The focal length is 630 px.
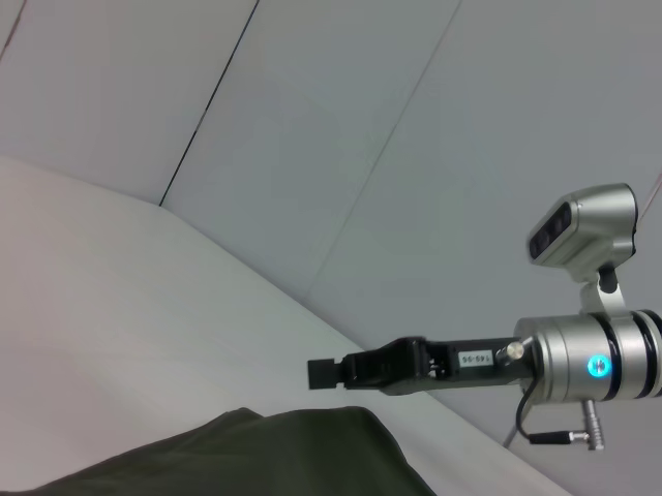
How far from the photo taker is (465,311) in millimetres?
900

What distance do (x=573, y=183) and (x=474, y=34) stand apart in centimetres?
28.7

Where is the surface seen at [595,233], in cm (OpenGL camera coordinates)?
(19.6, 1.4, -46.0)

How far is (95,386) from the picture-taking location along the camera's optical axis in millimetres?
440

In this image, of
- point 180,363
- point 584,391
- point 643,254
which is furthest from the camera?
point 643,254

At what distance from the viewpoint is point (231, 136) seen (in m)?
1.191

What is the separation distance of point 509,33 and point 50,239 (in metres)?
0.692

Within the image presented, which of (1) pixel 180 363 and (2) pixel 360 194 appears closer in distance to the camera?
(1) pixel 180 363

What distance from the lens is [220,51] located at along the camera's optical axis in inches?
46.85

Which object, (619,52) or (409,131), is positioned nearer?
(619,52)

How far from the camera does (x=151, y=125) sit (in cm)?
114.7

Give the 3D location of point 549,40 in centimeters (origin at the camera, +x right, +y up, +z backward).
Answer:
(31.9, 30.0, -89.9)

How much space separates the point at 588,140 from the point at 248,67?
63.5cm

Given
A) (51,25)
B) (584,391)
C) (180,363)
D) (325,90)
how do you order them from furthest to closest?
(325,90), (51,25), (180,363), (584,391)

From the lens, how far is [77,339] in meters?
0.498

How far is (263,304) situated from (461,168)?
0.356m

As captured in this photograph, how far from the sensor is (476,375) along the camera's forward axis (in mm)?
465

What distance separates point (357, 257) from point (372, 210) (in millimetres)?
81

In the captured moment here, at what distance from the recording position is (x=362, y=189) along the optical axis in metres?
1.030

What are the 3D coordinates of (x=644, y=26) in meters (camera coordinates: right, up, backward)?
(0.420, 0.297, -0.833)

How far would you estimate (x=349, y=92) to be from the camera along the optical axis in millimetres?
1073

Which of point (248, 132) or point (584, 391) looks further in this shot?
point (248, 132)

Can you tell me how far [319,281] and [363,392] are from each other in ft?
1.061
